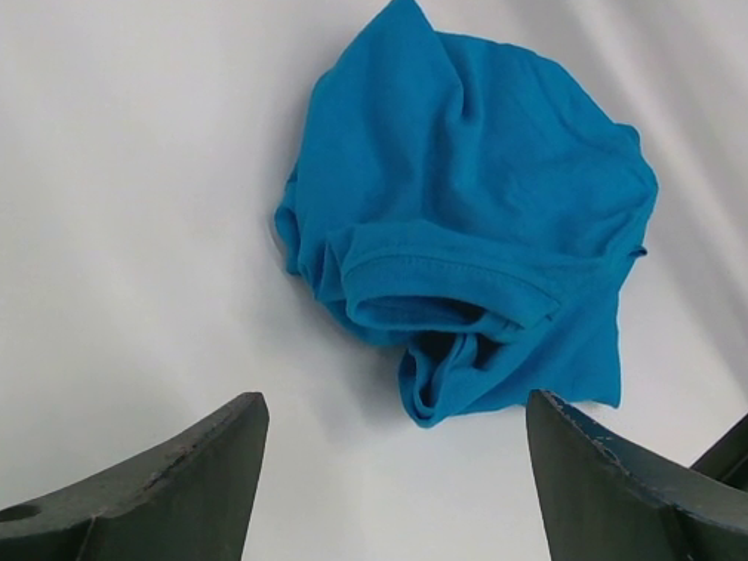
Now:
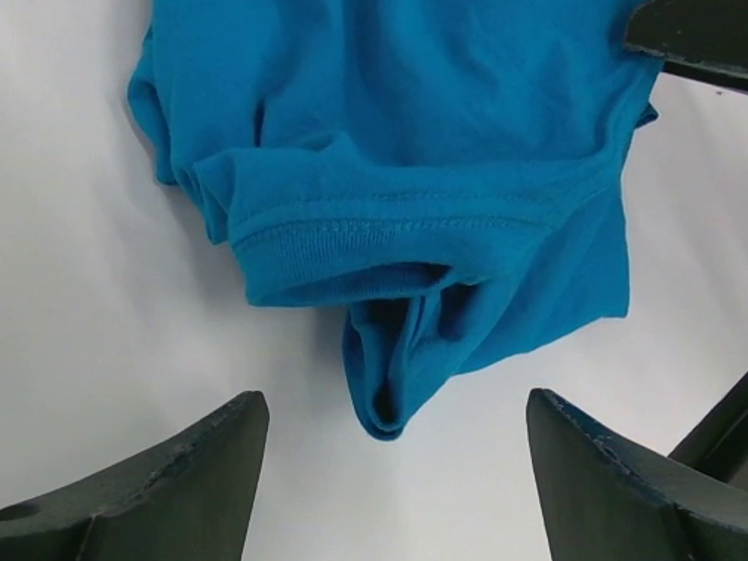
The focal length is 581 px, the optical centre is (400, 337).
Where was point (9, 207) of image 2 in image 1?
[193, 288]
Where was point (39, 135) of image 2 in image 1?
[212, 242]
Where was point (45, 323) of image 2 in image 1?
[211, 363]
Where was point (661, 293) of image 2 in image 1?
[657, 356]
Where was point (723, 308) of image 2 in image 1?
[714, 369]
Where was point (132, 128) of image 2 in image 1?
[268, 236]
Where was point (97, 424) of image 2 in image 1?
hidden
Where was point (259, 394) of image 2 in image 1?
on the gripper
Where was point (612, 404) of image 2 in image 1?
hidden
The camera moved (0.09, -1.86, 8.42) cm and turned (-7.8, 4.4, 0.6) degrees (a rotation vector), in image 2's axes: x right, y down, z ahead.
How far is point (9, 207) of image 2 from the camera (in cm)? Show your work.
Same point in image 1: (193, 288)
Lens distortion: small
Corrected for the turn = (193, 288) rotated by (7.8, -4.4, -0.6) degrees = (135, 207)
Shift in x = 135 − 9 = 126 px
Pixels from centre = 135 − 400 = -265 px
Depth = (focal length × move right − pixels from centre × move ahead) / shift = (581 × 0.09 − (-265) × 8.42) / 126 = (52.29 − (-2231.3)) / 126 = 2283.59 / 126 = 18.1 cm
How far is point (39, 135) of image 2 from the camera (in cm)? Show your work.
Same point in image 1: (212, 242)
Lens distortion: small
Corrected for the turn = (212, 242) rotated by (7.8, -4.4, -0.6) degrees = (153, 157)
Shift in x = 153 − 39 = 114 px
Pixels from centre = 153 − 400 = -247 px
Depth = (focal length × move right − pixels from centre × move ahead) / shift = (581 × 0.09 − (-247) × 8.42) / 114 = (52.29 − (-2079.74)) / 114 = 2132.03 / 114 = 18.7 cm
